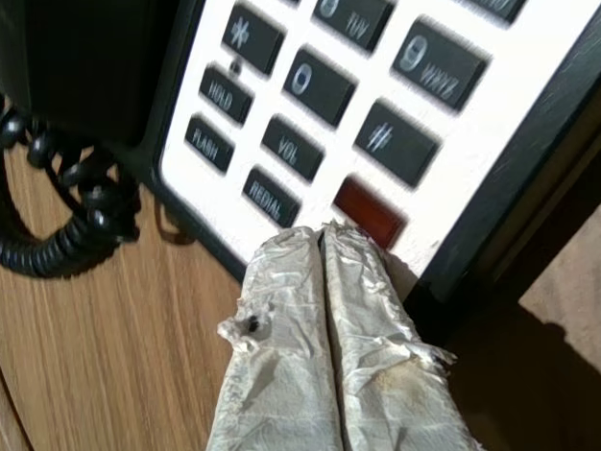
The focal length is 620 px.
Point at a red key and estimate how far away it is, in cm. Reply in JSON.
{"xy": [370, 209], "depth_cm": 11.7}
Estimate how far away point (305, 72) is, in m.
0.120
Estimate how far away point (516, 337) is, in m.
0.139
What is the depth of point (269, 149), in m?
0.131
